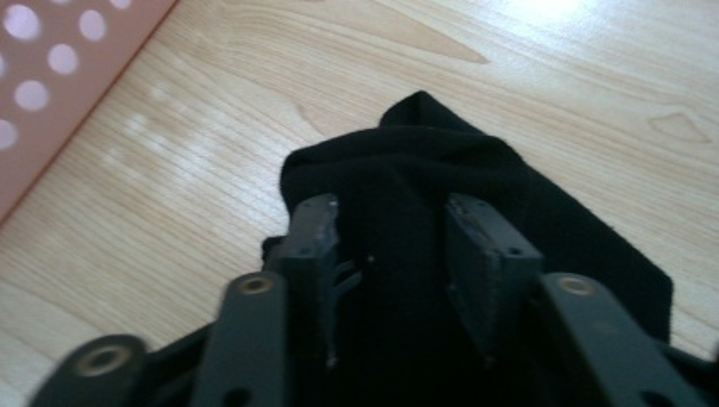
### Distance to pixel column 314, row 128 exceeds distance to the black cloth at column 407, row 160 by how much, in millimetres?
32

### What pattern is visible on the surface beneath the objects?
The surface has a light wood-grain pattern.

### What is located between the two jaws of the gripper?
A piece of dark fabric is located between the two jaws of the gripper.

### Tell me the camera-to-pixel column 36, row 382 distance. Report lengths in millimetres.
112

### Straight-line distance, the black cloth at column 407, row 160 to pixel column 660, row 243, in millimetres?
94

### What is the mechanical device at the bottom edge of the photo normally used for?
It is a gripper, which is normally used for grasping and holding objects.

